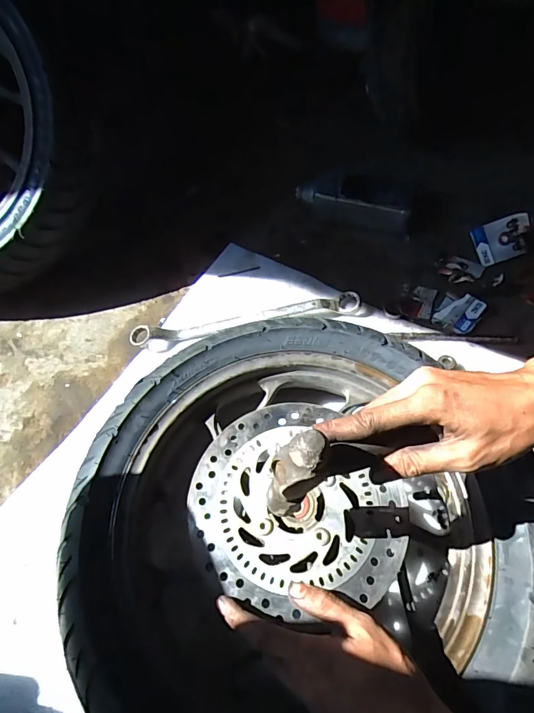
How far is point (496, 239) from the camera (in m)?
0.691
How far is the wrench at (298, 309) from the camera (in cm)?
65.9
